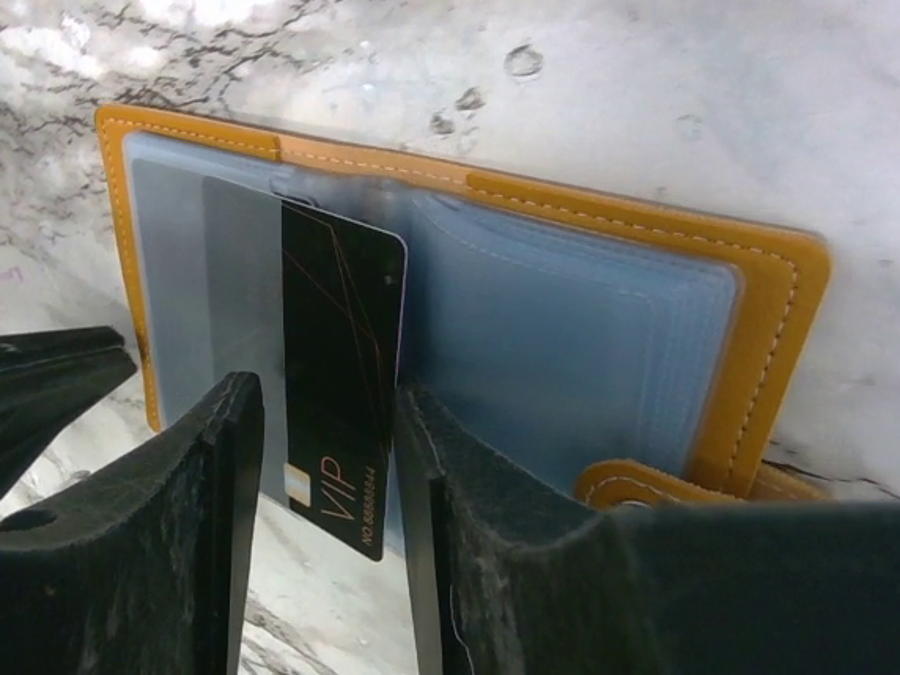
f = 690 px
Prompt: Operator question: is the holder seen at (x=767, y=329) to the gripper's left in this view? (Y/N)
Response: N

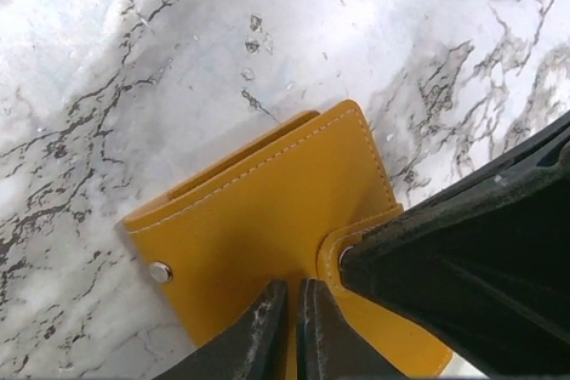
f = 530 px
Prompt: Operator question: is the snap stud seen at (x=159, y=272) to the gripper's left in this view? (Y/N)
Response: Y

